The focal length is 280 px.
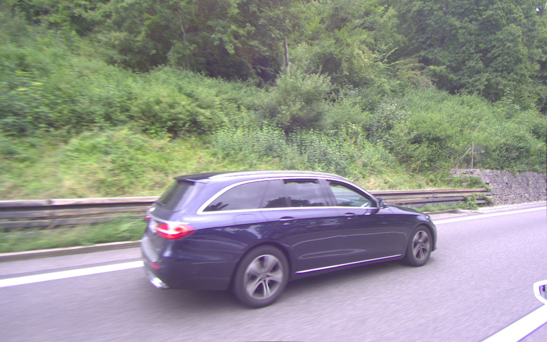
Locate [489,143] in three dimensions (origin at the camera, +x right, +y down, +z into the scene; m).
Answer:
(11.25, -1.48, 14.72)

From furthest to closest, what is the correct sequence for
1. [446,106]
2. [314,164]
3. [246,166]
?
[446,106] → [314,164] → [246,166]

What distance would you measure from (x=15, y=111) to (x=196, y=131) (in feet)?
17.8

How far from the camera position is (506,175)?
15.3 m

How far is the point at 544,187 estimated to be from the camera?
708 inches

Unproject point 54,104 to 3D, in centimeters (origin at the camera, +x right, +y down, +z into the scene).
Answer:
(-698, -209, 885)

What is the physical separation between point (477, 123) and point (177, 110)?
16419 millimetres

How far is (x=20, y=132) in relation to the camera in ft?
25.6

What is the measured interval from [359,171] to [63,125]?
36.3ft

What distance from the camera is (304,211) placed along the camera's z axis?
3.43 metres

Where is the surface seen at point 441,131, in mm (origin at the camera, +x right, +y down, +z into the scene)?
(8495, -2052, 14390)

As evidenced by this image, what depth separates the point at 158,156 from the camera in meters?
8.81

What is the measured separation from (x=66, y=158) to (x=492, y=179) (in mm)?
18010

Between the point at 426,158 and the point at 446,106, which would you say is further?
the point at 446,106

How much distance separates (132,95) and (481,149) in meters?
16.7

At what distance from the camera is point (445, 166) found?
14.3m

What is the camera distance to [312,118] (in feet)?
47.0

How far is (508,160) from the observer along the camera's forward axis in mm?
16181

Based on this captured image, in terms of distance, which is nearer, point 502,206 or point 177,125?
point 177,125

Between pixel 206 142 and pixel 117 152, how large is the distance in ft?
10.7

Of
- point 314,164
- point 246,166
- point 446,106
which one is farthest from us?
point 446,106

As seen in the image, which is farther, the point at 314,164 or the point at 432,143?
the point at 432,143

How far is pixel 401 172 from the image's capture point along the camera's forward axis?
13874 millimetres
